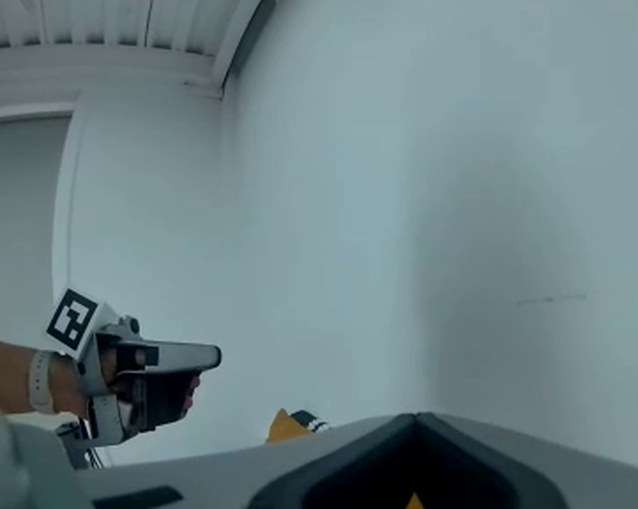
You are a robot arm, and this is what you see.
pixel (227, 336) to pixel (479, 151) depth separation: 1.23 m
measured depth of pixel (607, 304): 0.19 m
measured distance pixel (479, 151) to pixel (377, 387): 0.56 m
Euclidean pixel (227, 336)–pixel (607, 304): 1.71 m
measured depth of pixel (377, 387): 0.59 m
